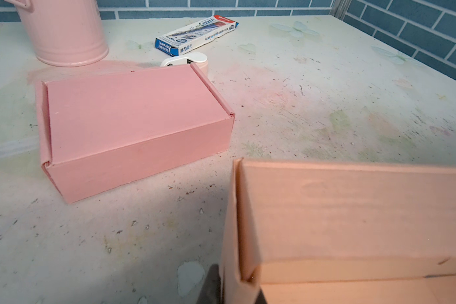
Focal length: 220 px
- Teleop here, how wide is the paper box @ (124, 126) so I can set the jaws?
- 10.8 cm.
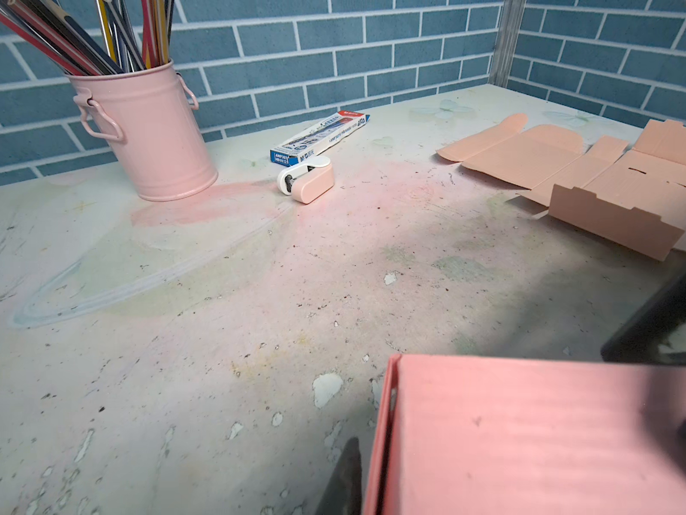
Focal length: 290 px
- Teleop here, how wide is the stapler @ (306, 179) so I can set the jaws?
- 6.4 cm.
